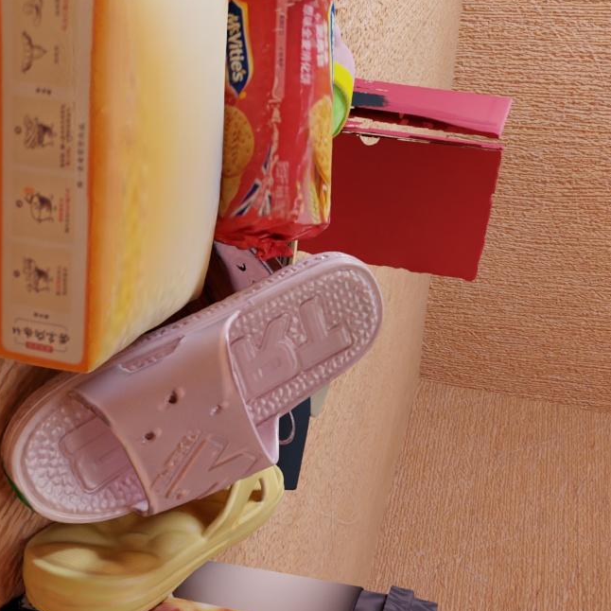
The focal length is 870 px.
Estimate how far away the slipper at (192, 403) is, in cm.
47.4
